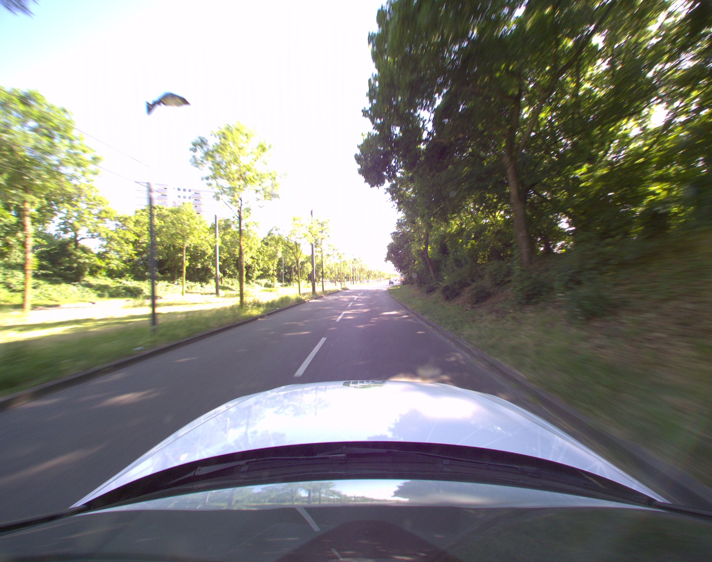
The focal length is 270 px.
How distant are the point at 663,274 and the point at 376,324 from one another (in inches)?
272

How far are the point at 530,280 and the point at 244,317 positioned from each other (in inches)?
381

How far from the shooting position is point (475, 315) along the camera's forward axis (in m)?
8.46

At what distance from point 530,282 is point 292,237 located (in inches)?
648

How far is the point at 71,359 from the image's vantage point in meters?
4.37

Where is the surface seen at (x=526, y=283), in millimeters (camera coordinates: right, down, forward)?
(4617, 113, 7448)

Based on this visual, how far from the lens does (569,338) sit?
472 centimetres

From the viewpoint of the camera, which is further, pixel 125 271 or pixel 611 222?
pixel 125 271

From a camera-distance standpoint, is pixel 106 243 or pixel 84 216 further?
pixel 106 243

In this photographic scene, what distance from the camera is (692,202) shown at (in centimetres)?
508

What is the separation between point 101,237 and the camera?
22936mm

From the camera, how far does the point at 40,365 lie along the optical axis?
3.99 metres

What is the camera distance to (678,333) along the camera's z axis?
366cm

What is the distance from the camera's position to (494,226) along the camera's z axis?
1639 centimetres

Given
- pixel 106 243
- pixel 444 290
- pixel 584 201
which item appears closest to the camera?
pixel 584 201

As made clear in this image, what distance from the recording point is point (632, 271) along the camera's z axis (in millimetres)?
5759

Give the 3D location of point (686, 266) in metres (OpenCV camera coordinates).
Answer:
(5.99, -0.24, 4.90)

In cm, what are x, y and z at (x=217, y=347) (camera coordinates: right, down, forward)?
(-337, 158, 624)

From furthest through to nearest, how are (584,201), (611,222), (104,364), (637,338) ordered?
(584,201) > (611,222) > (104,364) > (637,338)

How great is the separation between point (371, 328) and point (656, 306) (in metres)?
6.30

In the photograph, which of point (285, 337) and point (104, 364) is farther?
point (285, 337)

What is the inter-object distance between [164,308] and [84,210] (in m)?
15.2

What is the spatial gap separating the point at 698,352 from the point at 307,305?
15.6 metres
